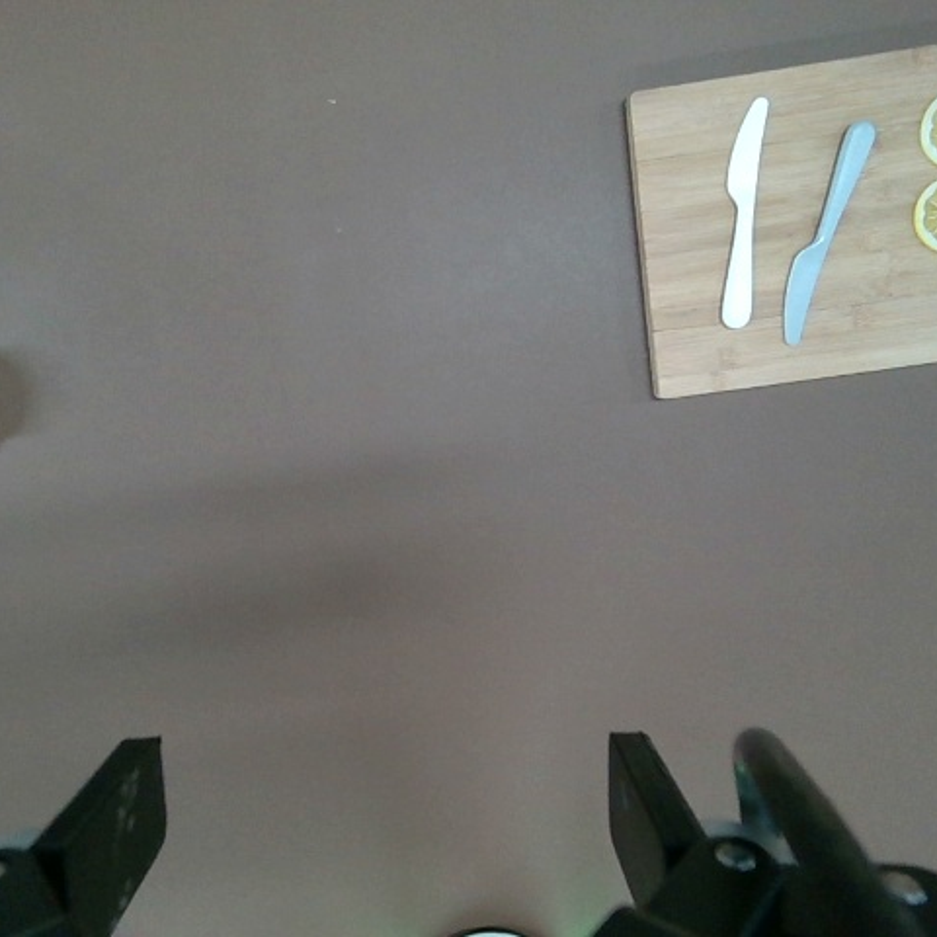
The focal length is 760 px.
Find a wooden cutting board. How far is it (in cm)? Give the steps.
Pixel: (896, 303)
Opposite edges: (834, 61), (877, 370)
Span in pixels = sqrt((877 - 834)**2 + (370 - 61)**2) = 312 px
Real span ~ 24.2 cm
Distance from the camera = focal length * real span / span in pixels = 760 * 24.2 / 312 = 58.9 cm
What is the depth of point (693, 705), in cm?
67.3
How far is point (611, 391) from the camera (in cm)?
62.9
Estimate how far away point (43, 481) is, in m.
0.651
